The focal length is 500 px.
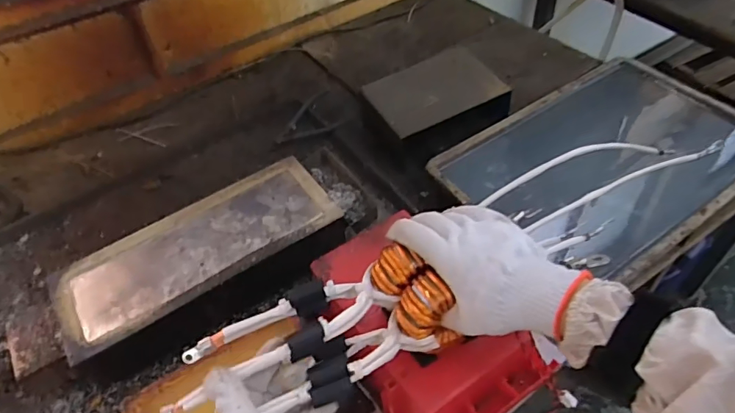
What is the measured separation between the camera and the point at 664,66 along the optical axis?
214.9 centimetres

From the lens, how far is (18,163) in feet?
2.98

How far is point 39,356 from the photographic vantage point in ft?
1.83

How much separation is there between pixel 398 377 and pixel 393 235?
133mm

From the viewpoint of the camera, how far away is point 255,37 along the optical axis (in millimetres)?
1063

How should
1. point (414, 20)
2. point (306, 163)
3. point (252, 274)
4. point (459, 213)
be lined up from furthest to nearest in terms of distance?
point (414, 20), point (306, 163), point (252, 274), point (459, 213)

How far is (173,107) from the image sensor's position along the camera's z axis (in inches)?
38.99

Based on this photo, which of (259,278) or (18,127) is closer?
(259,278)

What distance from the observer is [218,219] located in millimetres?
651

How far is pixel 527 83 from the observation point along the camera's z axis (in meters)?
0.96

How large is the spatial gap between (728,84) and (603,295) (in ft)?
7.33

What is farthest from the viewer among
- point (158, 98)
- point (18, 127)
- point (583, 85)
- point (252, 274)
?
point (158, 98)

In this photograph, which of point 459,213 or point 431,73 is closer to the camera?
point 459,213

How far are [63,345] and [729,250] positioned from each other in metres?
1.63

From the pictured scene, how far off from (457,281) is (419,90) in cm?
47.5

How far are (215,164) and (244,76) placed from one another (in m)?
0.28

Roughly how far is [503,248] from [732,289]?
1612 mm

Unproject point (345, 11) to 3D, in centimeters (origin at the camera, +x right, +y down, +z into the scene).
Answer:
(-5.0, -45.1, 116.1)

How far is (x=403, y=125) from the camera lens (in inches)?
30.43

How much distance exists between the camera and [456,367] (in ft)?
1.51

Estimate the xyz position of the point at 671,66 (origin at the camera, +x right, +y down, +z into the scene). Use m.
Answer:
(1.323, -0.610, 2.183)

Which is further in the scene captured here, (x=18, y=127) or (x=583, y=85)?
(x=18, y=127)

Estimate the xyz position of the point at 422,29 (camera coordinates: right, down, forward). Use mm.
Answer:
(121, -392, 1110)
